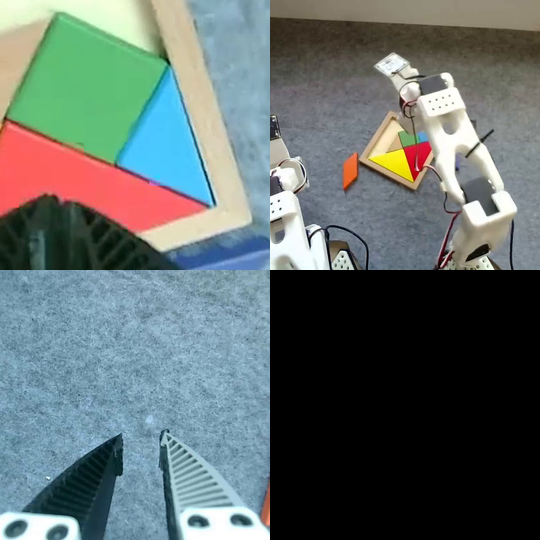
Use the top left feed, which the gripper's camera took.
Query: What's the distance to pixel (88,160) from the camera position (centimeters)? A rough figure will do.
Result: 18cm.
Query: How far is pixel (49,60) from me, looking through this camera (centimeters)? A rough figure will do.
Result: 17cm.
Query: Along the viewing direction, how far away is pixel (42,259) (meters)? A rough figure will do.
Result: 0.11m.
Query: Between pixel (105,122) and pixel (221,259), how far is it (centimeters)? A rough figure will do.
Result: 6cm.
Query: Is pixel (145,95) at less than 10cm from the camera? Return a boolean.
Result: False
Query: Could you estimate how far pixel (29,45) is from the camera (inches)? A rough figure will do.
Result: 7in.
